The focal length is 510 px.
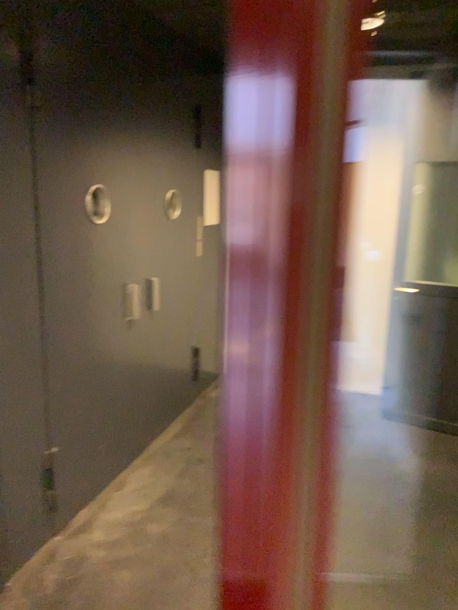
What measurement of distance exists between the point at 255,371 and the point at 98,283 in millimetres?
2468

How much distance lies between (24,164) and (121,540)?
175 cm

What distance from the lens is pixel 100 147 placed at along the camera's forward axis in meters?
2.59

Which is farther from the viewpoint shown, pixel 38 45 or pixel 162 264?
pixel 162 264

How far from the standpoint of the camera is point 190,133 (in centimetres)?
364

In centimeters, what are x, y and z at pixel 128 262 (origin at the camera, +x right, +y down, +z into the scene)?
(-58, -21, 297)

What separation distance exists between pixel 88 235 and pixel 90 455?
45.8 inches

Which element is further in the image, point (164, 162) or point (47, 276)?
point (164, 162)

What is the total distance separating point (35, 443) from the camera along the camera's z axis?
90.0 inches

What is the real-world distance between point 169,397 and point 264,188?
3532 mm

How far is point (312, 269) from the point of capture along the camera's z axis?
0.30 m

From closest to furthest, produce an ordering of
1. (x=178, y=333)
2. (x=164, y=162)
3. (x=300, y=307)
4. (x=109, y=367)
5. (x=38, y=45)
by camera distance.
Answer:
(x=300, y=307) → (x=38, y=45) → (x=109, y=367) → (x=164, y=162) → (x=178, y=333)

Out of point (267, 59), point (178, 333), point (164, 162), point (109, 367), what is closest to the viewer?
point (267, 59)

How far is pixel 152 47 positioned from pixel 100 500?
101 inches

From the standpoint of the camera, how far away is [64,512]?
2.53 metres

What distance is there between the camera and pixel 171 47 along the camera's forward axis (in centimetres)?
327

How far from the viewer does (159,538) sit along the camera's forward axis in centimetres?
242

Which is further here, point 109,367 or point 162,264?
point 162,264

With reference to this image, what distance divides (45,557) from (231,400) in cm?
238

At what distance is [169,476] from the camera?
2.98 metres

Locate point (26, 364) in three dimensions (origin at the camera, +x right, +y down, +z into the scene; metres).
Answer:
(-0.86, 0.28, 2.19)

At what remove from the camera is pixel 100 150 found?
8.50 feet

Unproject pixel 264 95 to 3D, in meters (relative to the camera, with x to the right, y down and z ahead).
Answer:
(0.02, -0.11, 0.27)
